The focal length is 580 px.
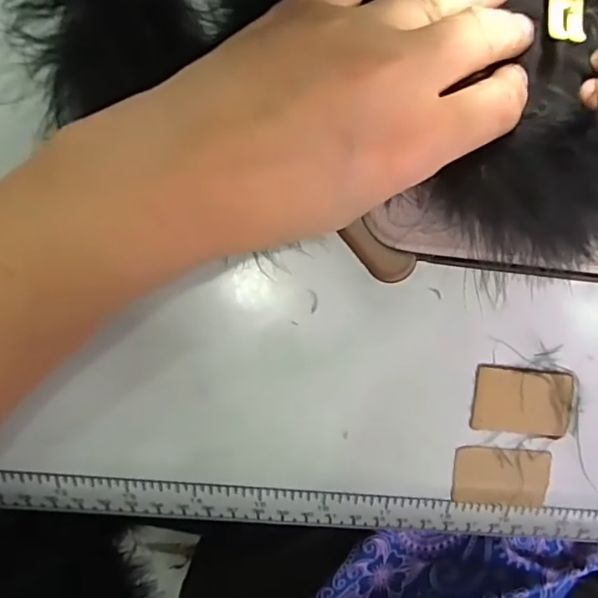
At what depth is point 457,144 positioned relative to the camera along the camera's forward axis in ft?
0.568

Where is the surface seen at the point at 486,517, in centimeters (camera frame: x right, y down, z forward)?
(7.8, 9.1, 22.8)

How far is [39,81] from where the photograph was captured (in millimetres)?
204

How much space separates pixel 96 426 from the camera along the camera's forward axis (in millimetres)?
228

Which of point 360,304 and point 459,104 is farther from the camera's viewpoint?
point 360,304

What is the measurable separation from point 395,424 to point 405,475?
21 mm

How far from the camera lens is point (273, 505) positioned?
0.233m

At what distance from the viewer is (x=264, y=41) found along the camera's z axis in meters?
0.172

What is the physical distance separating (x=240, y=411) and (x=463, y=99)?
133 mm

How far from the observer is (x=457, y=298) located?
219mm

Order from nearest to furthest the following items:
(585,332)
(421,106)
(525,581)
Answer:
(421,106) → (585,332) → (525,581)

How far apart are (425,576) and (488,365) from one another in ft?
0.890

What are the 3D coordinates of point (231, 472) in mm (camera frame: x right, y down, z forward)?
(-25, 67, 223)

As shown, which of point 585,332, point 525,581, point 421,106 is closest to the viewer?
point 421,106

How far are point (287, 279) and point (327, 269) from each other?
1.5 centimetres

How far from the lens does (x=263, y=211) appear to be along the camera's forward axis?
177 mm

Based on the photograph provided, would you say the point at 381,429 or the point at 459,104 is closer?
the point at 459,104

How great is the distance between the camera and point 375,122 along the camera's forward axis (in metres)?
0.164

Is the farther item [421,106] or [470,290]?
[470,290]

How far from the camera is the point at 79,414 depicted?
22.9 cm

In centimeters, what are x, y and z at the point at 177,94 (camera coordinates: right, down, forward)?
(-3.2, -5.5, 17.1)

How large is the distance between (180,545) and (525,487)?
0.404 metres
